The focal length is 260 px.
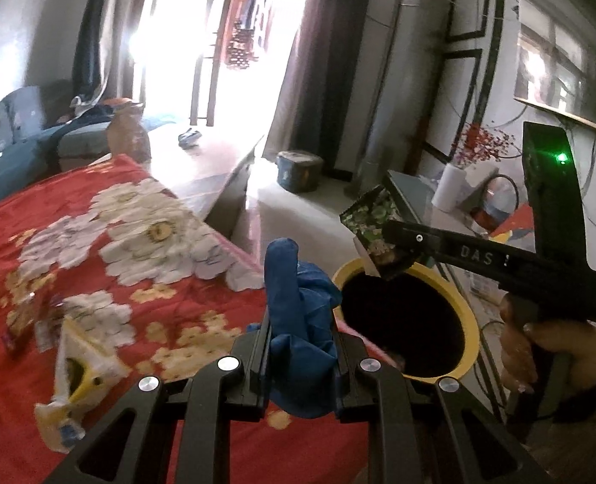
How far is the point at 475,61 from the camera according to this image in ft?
3.18

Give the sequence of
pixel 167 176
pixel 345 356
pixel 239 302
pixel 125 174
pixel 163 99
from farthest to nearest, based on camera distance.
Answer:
1. pixel 163 99
2. pixel 167 176
3. pixel 125 174
4. pixel 239 302
5. pixel 345 356

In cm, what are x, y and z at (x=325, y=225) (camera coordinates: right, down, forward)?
(16.1, -9.8, 155.3)

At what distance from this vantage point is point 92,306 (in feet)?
0.67

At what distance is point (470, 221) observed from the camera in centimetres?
92.5

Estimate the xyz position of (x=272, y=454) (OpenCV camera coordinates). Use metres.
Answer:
(-0.018, 0.149, 0.139)

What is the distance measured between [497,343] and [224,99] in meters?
2.85

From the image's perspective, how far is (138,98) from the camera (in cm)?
199.2

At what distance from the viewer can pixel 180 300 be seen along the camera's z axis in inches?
9.53

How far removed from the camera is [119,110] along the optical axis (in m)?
0.72

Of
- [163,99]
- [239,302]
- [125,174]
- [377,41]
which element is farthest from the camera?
[163,99]

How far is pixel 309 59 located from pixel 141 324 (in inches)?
77.21

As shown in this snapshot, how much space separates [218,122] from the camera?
2319mm

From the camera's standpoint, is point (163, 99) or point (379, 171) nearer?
point (379, 171)

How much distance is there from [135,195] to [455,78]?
181.8 cm

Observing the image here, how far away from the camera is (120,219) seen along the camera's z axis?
0.32 m

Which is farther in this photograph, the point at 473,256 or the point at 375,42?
the point at 375,42

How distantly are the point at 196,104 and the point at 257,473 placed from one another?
2.58 metres

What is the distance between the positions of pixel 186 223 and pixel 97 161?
3.220 ft

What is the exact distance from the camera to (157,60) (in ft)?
5.96

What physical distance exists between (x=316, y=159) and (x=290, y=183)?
0.844 ft

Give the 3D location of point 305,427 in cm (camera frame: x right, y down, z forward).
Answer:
(0.5, 13.8, 16.0)

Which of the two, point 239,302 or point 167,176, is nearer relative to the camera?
point 239,302
